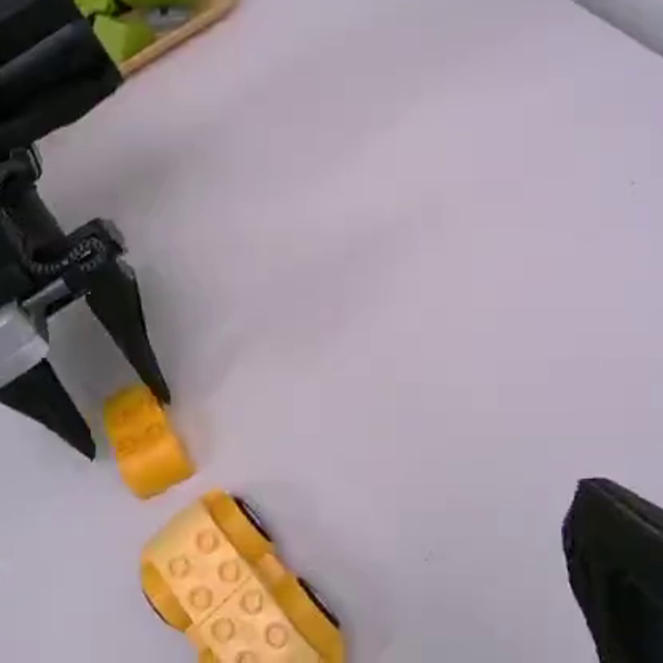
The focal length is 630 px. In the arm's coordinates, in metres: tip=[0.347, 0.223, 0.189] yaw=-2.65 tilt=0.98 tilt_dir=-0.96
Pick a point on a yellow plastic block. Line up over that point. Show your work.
Yellow plastic block: at (150, 455)
Spot straight below the gripper: (359, 599)
Gap right in the image ≈ -0.100 m
Gap up in the image ≈ 0.066 m
Image right, in the arm's axes = (cos(yaw), sin(yaw)) = (cos(-2.65), sin(-2.65)) = (-0.882, -0.472)
Image up, in the arm's axes = (-sin(yaw), cos(yaw)) = (0.472, -0.882)
Move = gap right × image right + gap up × image up = -0.100 × (-0.882, -0.472) + 0.066 × (0.472, -0.882) = (0.119, -0.011) m
Goal = tip + move = (0.347, 0.223) + (0.119, -0.011) = (0.466, 0.212) m
Length of the move = √(0.119² + (-0.011)²) = 0.120 m
Already lined up (within 0.02 m)? 0.120 ≥ 0.02, so no
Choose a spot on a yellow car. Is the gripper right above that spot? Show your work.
Yellow car: at (217, 582)
Spot straight below the gripper: (359, 599)
Gap right in the image ≈ -0.058 m
Gap up in the image ≈ 0.005 m
Image right, in the arm's axes = (cos(yaw), sin(yaw)) = (cos(-2.65), sin(-2.65)) = (-0.882, -0.472)
Image up, in the arm's axes = (-sin(yaw), cos(yaw)) = (0.472, -0.882)
Move = gap right × image right + gap up × image up = -0.058 × (-0.882, -0.472) + 0.005 × (0.472, -0.882) = (0.054, 0.023) m
Goal = tip + move = (0.347, 0.223) + (0.054, 0.023) = (0.401, 0.246) m
Length of the move = √(0.054² + 0.023²) = 0.059 m
Lined up (within 0.02 m)? 0.059 ≥ 0.02, so no
